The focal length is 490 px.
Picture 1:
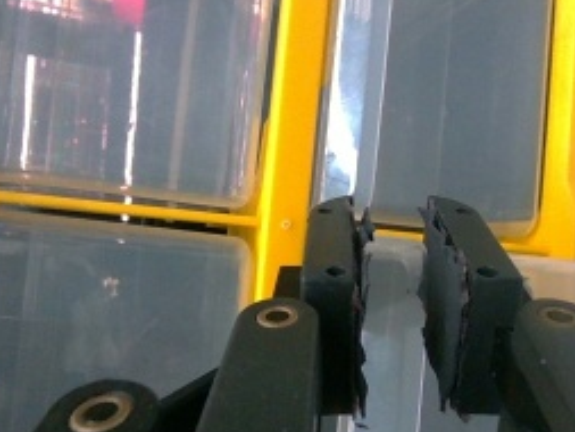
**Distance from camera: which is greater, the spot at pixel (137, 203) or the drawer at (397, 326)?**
the spot at pixel (137, 203)

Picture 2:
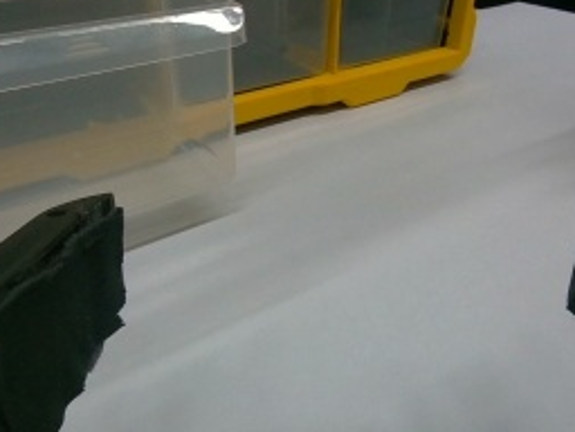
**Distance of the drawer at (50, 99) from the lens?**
16.4cm

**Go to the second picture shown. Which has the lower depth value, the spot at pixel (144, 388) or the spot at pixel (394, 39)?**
the spot at pixel (144, 388)

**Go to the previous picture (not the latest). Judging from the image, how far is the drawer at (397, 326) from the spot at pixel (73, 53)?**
9.9cm

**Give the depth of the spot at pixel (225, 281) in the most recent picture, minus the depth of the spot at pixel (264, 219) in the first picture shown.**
7.5cm

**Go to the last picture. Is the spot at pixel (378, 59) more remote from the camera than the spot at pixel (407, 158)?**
yes

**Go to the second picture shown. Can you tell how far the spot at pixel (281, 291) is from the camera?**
19.9cm

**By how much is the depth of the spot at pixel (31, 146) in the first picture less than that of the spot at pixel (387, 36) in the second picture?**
23.3cm

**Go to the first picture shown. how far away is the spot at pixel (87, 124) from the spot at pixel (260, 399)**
9.3cm

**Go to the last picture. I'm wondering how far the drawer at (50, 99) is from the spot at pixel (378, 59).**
25.7cm

